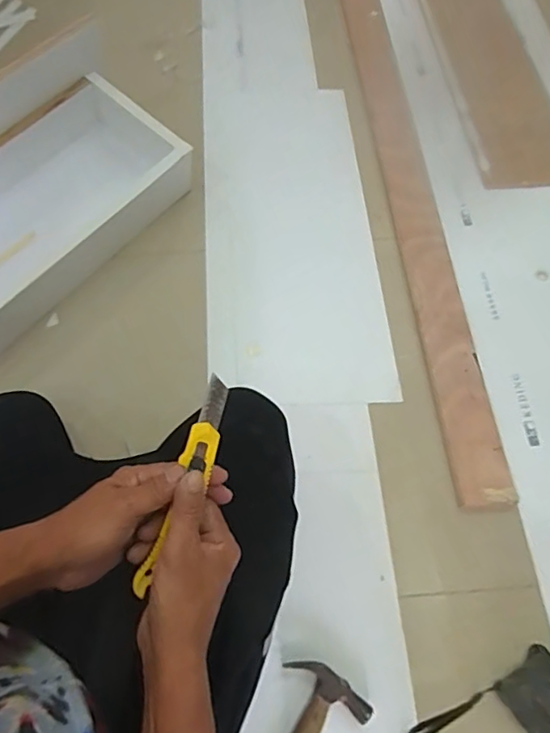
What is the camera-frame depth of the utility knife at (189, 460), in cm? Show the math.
Edge pixels: (222, 382), (141, 600)
Real span across the view ≈ 19.4 cm
Span in pixels = √((222 - 141)² + (600 - 382)²) = 233 px
Focal length ≈ 520 px
Depth = focal length · real span / span in pixels = 520 · 19.4 / 233 = 43.3 cm
